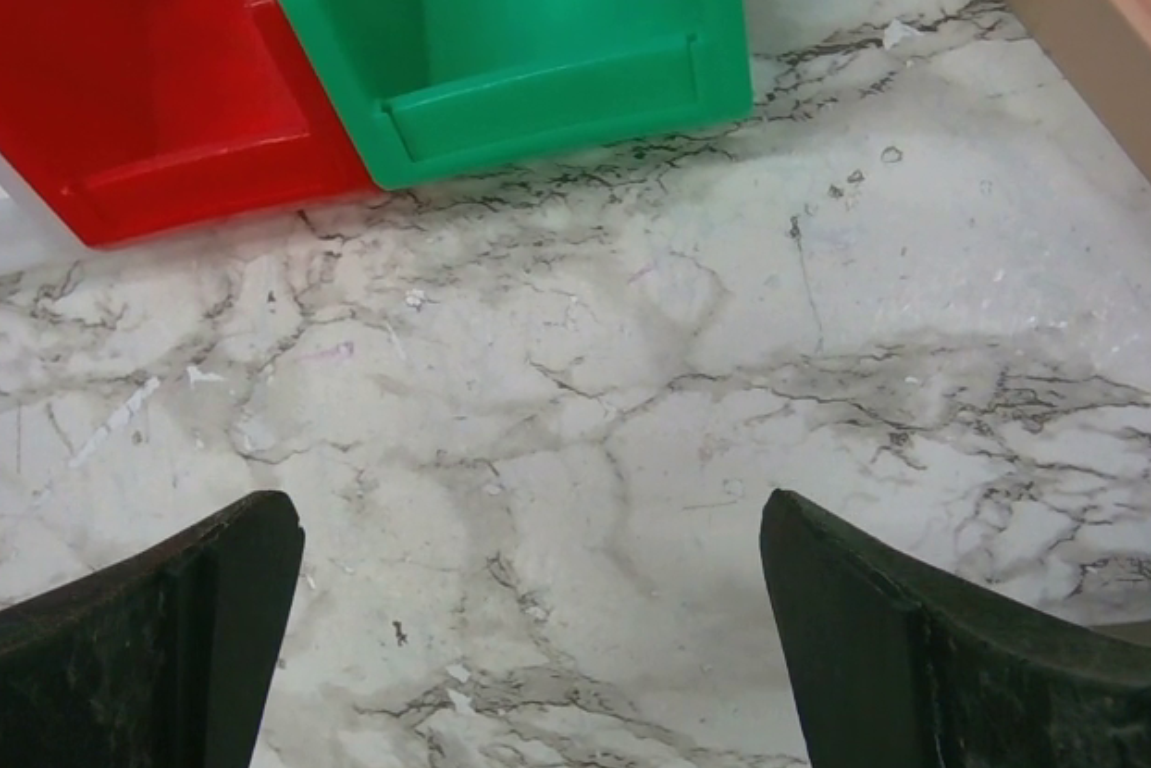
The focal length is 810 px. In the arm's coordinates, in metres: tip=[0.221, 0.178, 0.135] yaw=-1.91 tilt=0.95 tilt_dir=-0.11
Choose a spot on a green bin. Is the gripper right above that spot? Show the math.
Green bin: pixel (546, 32)
Going straight down, the gripper lands at: (651, 481)
Gap right in the image: about -0.032 m
Gap up in the image: about 0.153 m
Image right, in the arm's axes = (cos(yaw), sin(yaw)) = (cos(-1.91), sin(-1.91)) = (-0.333, -0.943)
Image up, in the arm's axes = (-sin(yaw), cos(yaw)) = (0.943, -0.333)
Move = gap right * image right + gap up * image up = -0.032 * (-0.333, -0.943) + 0.153 * (0.943, -0.333) = (0.155, -0.021) m
New position = tip + move = (0.221, 0.178) + (0.155, -0.021) = (0.376, 0.157) m
Distance to move = sqrt(0.155^2 + (-0.021)^2) = 0.156 m
Lined up (within 0.02 m)? 0.156 >= 0.02, so no
